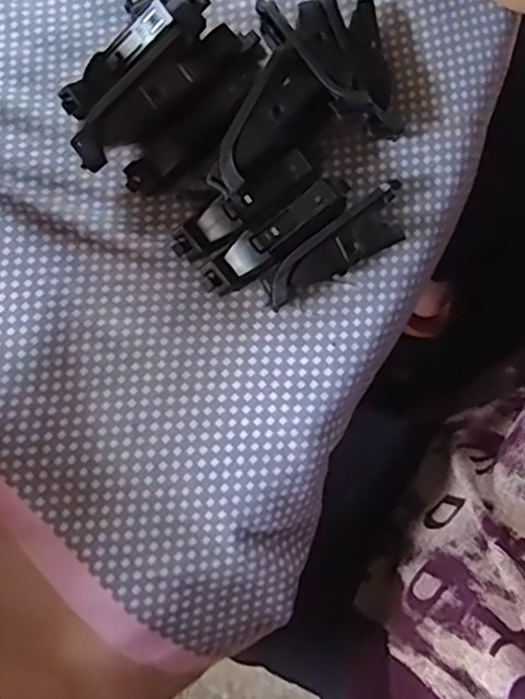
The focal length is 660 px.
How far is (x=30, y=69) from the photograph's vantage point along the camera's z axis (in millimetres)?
281

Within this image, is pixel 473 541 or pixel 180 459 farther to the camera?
pixel 473 541

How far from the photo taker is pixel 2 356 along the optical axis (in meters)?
0.281

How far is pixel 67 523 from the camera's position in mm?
277

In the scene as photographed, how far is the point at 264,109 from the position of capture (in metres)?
0.251

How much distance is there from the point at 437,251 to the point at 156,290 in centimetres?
12.5

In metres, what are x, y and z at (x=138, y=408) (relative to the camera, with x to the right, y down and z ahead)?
(-0.051, 0.023, 0.281)

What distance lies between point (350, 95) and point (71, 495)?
0.645 ft

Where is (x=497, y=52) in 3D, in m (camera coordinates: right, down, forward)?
(0.109, -0.138, 0.285)

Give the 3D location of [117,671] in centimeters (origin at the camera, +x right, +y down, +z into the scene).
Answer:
(-5.7, 12.5, 28.8)

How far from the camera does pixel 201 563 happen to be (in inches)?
11.21

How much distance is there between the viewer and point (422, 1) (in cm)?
28.1

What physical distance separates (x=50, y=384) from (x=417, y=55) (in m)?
0.217

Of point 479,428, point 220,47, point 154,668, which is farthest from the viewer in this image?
point 479,428

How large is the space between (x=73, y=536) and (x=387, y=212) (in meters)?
0.185

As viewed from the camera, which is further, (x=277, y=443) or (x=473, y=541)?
(x=473, y=541)

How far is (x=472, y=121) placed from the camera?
0.284m

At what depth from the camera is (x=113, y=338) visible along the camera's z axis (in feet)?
0.923

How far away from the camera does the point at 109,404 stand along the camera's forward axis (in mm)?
280

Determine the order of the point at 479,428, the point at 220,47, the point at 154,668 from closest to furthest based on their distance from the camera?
the point at 220,47
the point at 154,668
the point at 479,428

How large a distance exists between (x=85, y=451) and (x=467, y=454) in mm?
201

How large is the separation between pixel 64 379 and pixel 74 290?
37 mm

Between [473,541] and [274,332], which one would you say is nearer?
[274,332]
